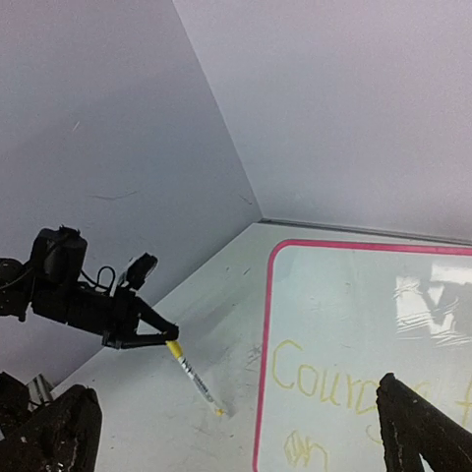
From the wrist camera, does the whiteboard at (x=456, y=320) show up left or right of the gripper?
(A) right
(B) left
A
How big is the gap between the gripper tips and the marker?
(A) 186 millimeters
(B) 393 millimeters
B
what's the forward distance to the whiteboard from the fingertips along the approach axis
(A) 19 millimeters
(B) 195 millimeters
(C) 90 millimeters
(D) 42 millimeters
C
